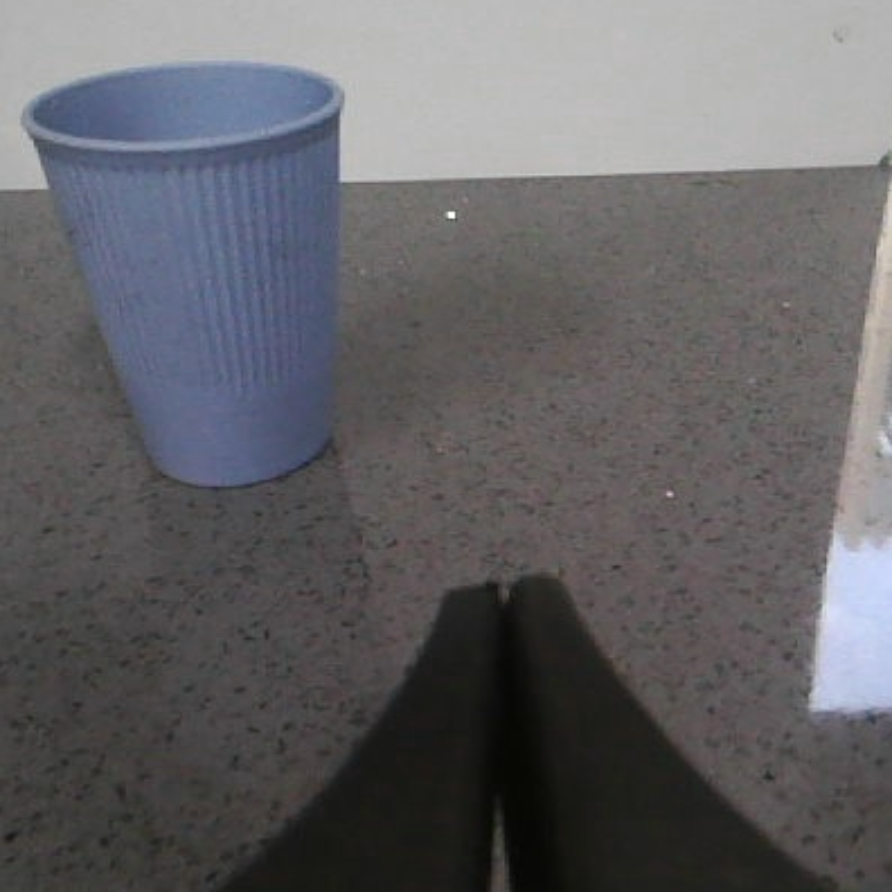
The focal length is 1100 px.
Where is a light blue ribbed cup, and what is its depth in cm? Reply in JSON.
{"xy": [192, 174], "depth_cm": 26.1}
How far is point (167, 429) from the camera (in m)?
0.311
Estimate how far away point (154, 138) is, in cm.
32.6
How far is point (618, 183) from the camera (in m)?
0.541
